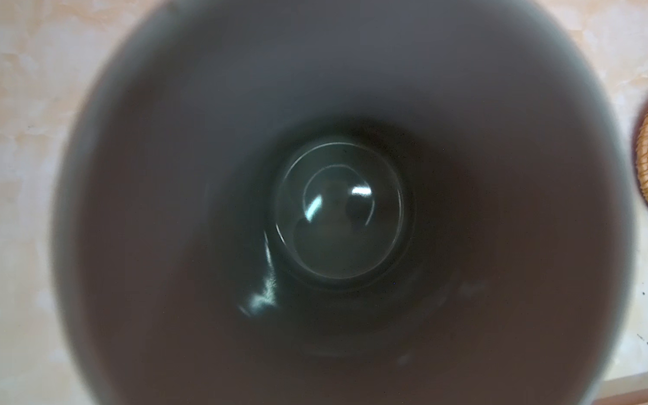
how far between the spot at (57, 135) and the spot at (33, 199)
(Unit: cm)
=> About 3.7 centimetres
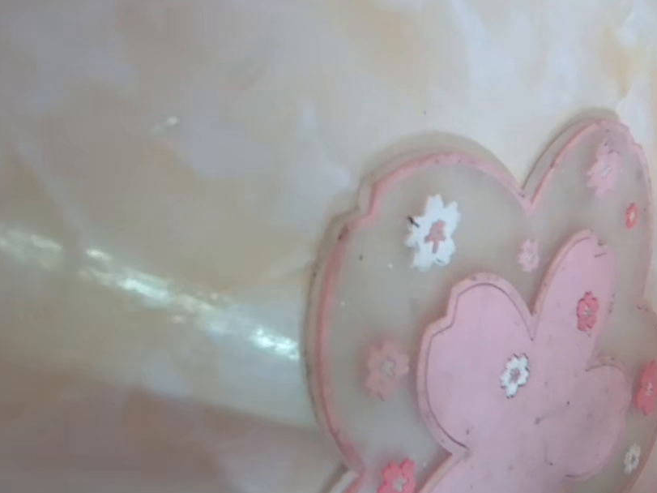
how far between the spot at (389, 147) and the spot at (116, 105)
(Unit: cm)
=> About 4.6 centimetres
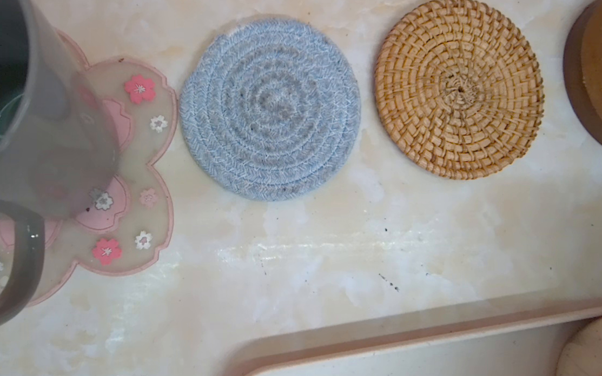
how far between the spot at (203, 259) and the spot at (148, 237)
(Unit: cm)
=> About 3.4 centimetres
